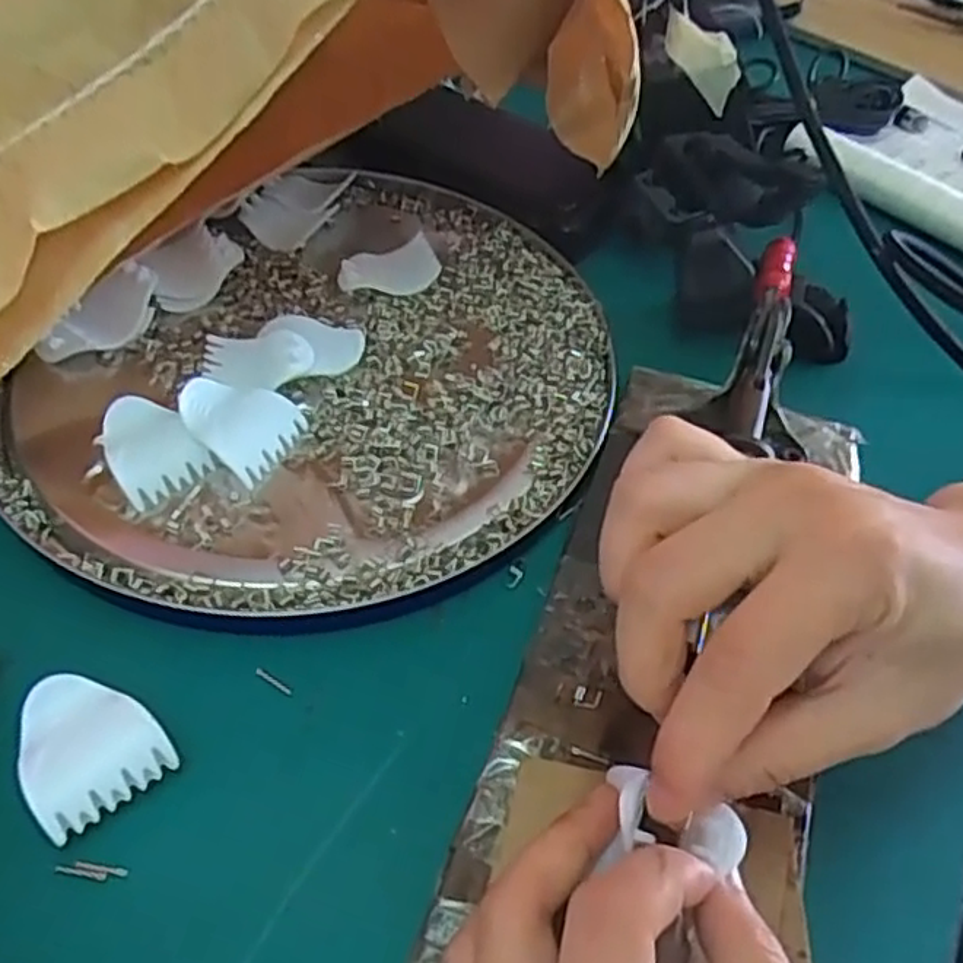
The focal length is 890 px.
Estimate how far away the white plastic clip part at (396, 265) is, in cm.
42.2
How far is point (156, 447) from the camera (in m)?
0.346
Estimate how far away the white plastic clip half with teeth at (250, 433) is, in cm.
35.5
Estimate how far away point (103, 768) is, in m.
0.272
